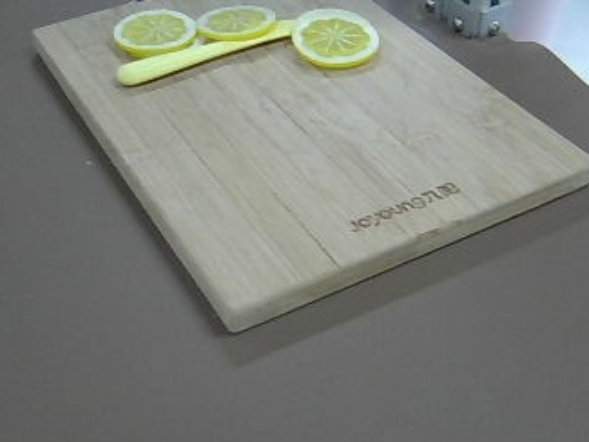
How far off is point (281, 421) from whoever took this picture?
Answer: 380 mm
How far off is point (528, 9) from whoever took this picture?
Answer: 747 mm
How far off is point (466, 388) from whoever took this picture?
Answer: 395 mm
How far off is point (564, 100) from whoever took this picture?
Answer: 565 mm
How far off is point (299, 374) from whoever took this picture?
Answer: 401 mm
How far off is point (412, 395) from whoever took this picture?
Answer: 392 mm
